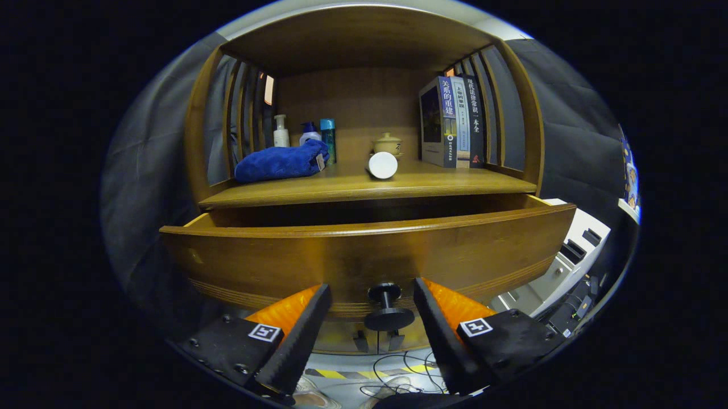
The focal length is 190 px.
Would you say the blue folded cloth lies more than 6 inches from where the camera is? Yes.
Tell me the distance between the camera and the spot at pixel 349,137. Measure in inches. 20.8
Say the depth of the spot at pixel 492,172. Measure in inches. 12.5
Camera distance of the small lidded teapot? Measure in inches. 17.6
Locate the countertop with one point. 432,182
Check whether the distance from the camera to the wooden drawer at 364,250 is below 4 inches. No.
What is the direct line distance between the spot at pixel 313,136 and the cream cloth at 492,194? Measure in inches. No cream cloth in view.
